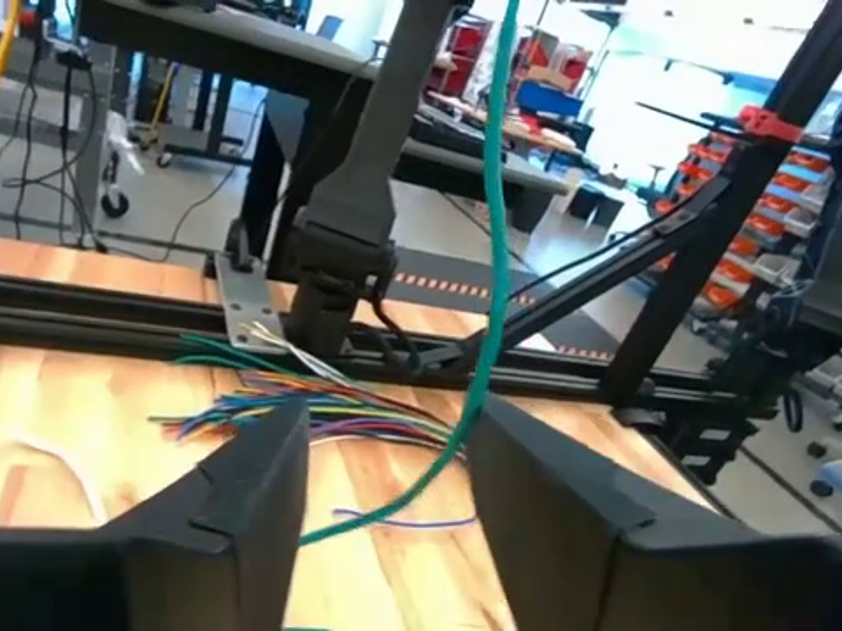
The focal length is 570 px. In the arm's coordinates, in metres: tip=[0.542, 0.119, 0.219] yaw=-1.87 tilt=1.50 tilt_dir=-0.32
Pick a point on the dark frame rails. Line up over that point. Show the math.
Dark frame rails: pixel (353, 342)
Going straight down, the gripper lands: below the image
Gap right in the image ≈ 0.046 m
Gap up in the image ≈ 0.400 m
Image right, in the arm's axes = (cos(yaw), sin(yaw)) = (cos(-1.87), sin(-1.87)) = (-0.295, -0.956)
Image up, in the arm's axes = (-sin(yaw), cos(yaw)) = (0.956, -0.295)
Move = gap right × image right + gap up × image up = 0.046 × (-0.295, -0.956) + 0.400 × (0.956, -0.295) = (0.369, -0.162) m
Target = tip + move = (0.542, 0.119) + (0.369, -0.162) = (0.911, -0.043) m
Length of the move = √(0.369² + (-0.162)²) = 0.403 m
Already lined up (within 0.02 m)? 0.403 ≥ 0.02, so no
